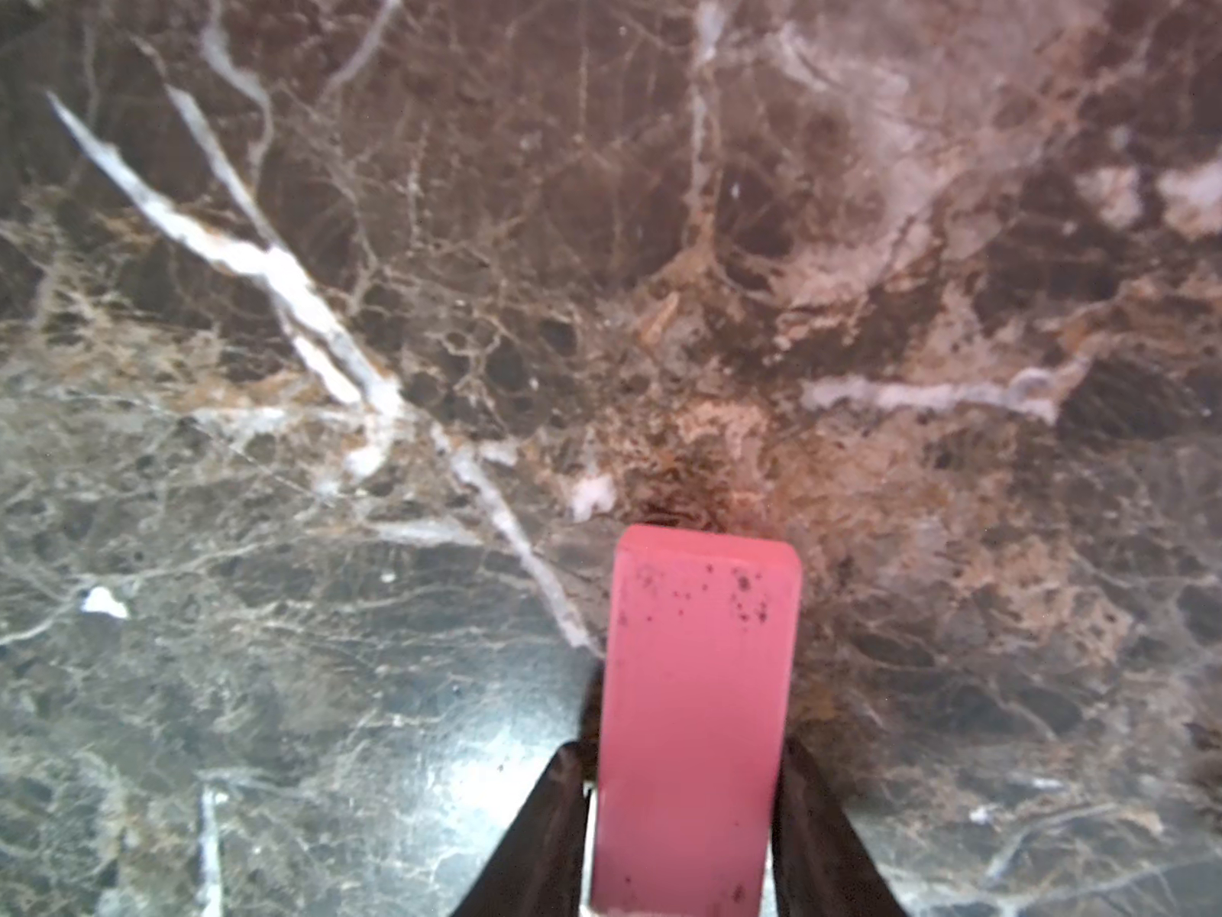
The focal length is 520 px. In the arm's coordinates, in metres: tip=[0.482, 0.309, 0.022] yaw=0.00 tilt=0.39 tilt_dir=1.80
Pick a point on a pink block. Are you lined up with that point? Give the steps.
Pink block: at (697, 636)
Spot straight below the gripper: (677, 764)
Error right in the picture ≈ 0.004 m
Error up in the picture ≈ 0.029 m
Picture right, in the arm's axes = (cos(yaw), sin(yaw)) = (cos(0.00), sin(0.00)) = (1.000, 0.000)
Picture up, in the arm's axes = (-sin(yaw), cos(yaw)) = (0.000, 1.000)
Move = error right * picture right + error up * picture up = 0.004 * (1.000, 0.000) + 0.029 * (0.000, 1.000) = (0.004, 0.029) m
New position = tip + move = (0.482, 0.309) + (0.004, 0.029) = (0.486, 0.338) m
Length of the move = sqrt(0.004^2 + 0.029^2) = 0.029 m
Lined up (within 0.02 m)? 0.029 >= 0.02, so no
